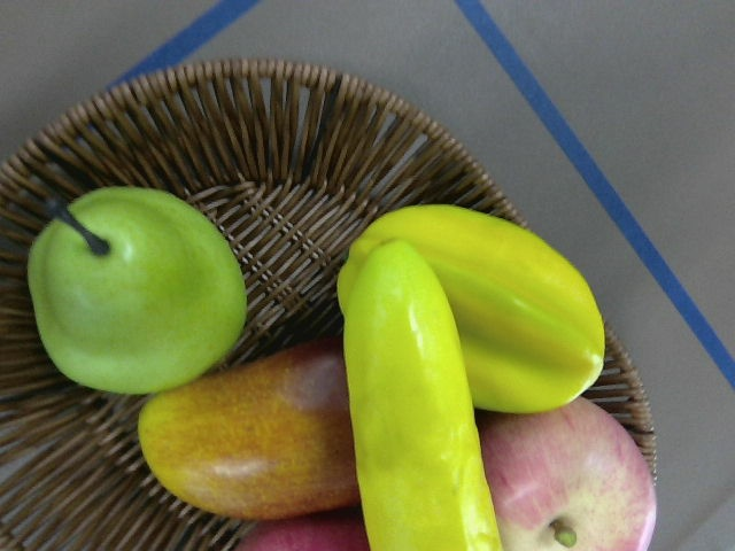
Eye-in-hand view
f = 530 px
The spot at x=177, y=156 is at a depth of 21.2 cm.
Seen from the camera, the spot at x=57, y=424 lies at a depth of 21.6 cm.
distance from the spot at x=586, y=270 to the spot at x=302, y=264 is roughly 13.8 cm
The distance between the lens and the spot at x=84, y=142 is 19.5 cm.
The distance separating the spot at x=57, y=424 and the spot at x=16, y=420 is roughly 1.5 cm.
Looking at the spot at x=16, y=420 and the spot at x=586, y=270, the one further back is the spot at x=586, y=270.
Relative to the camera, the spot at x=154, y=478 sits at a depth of 22.9 cm.
